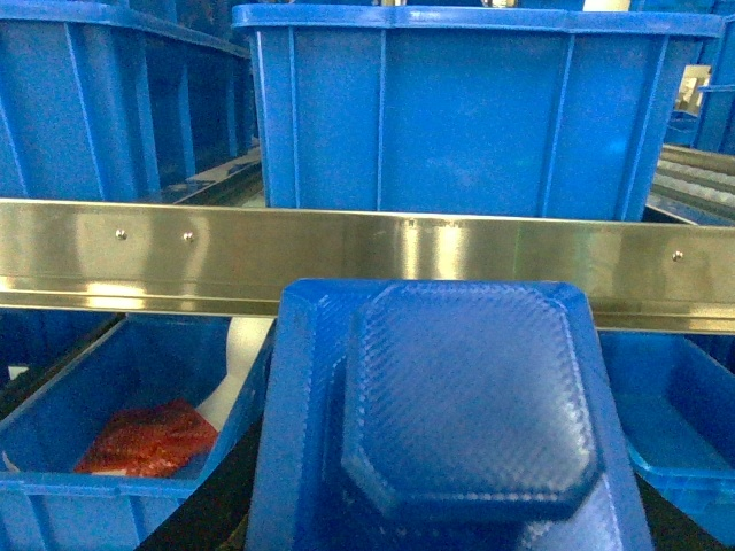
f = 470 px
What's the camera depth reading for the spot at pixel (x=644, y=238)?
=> About 0.37 meters.
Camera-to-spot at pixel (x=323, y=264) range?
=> About 0.37 meters.
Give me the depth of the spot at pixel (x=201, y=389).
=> About 1.05 meters.
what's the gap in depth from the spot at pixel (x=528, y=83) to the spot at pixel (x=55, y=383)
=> About 0.43 meters.
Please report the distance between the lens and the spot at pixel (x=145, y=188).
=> About 0.40 meters.
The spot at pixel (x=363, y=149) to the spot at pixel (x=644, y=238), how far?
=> About 0.24 meters.
